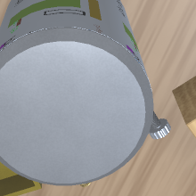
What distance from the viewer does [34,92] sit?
20.9cm

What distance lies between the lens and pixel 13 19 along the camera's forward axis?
0.779 feet

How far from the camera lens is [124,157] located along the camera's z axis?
0.738 feet

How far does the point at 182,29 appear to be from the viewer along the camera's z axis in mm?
317

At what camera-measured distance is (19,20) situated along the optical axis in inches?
8.93

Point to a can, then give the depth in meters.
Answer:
(64, 83), 0.208 meters

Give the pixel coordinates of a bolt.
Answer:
(158, 127)

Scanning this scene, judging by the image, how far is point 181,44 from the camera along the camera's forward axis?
32.1 centimetres
